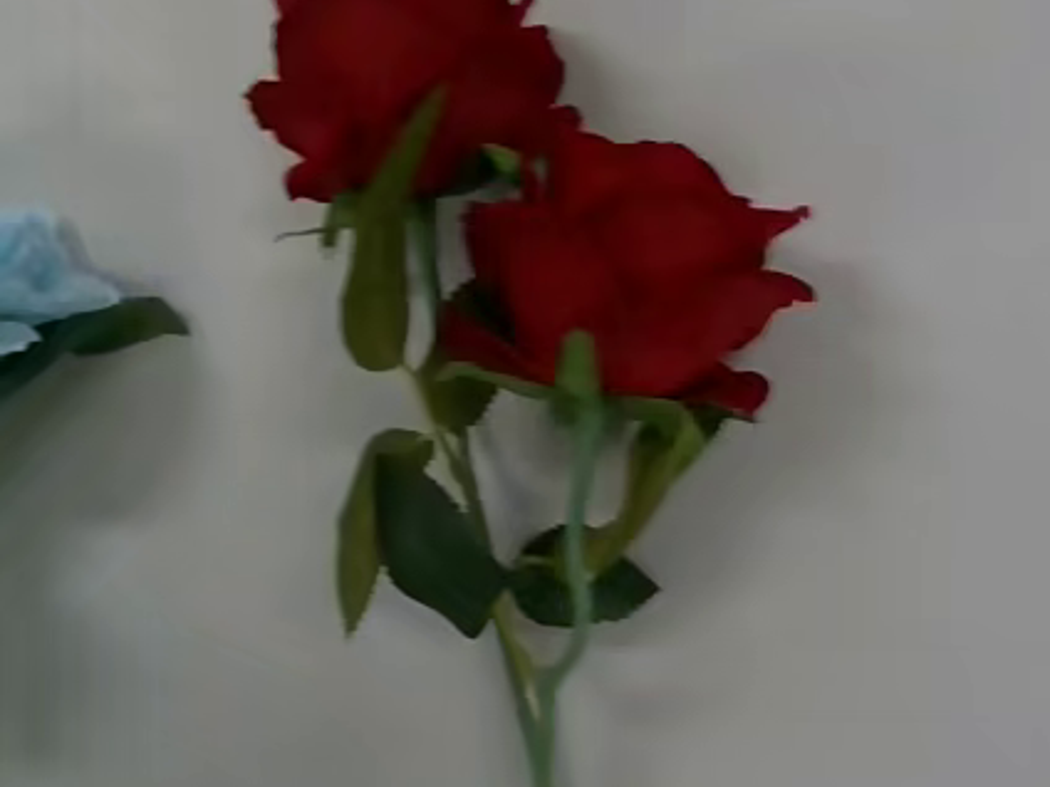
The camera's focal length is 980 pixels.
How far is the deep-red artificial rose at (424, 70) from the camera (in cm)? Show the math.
Real span ≈ 7.6 cm
Opposite edges: (274, 78), (561, 64)
Span in the image = √((561 − 274)² + (78 − 64)²) = 287 px
Depth = focal length × real span / span in the image = 980 × 7.6 / 287 = 26.0 cm
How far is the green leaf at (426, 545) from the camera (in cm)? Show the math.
Real span ≈ 4.7 cm
Opposite edges: (377, 484), (487, 621)
Span in the image = √((487 − 377)² + (621 − 484)²) = 176 px
Depth = focal length × real span / span in the image = 980 × 4.7 / 176 = 26.2 cm
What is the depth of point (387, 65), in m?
0.242
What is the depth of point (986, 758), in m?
0.269
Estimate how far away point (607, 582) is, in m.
0.282
